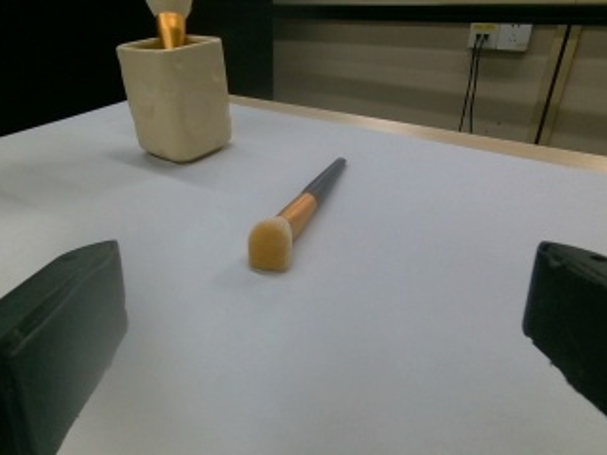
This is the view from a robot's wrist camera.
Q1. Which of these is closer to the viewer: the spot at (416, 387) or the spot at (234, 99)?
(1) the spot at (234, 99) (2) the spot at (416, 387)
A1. (2)

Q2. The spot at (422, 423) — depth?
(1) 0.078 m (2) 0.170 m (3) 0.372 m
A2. (2)

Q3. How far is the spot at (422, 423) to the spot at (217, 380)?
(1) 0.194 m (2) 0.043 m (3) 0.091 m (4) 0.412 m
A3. (3)

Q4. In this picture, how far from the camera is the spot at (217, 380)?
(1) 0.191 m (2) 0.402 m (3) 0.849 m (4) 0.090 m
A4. (1)

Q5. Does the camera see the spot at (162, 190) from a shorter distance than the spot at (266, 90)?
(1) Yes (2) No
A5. (1)

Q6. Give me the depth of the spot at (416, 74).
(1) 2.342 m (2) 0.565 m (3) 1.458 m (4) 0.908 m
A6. (3)

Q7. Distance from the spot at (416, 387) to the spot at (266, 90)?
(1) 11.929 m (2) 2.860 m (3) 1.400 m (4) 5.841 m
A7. (3)

